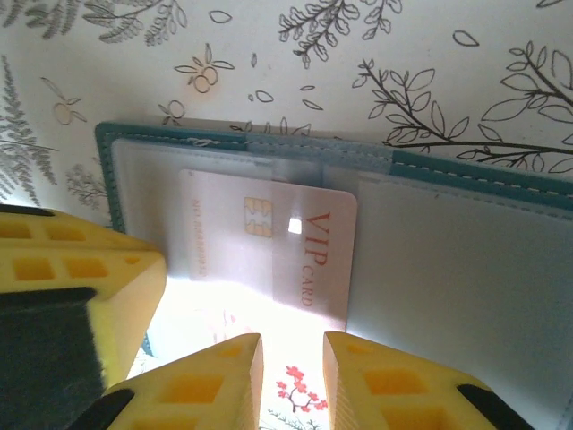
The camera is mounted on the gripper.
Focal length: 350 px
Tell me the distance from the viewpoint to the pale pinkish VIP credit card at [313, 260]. 10.0 centimeters
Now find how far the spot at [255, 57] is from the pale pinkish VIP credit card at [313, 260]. 5.8 centimeters
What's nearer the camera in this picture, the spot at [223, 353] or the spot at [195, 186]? the spot at [223, 353]
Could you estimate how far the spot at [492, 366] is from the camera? 9.0 centimeters
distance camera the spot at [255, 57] 9.4 centimeters
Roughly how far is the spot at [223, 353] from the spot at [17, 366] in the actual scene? 4.3 centimeters
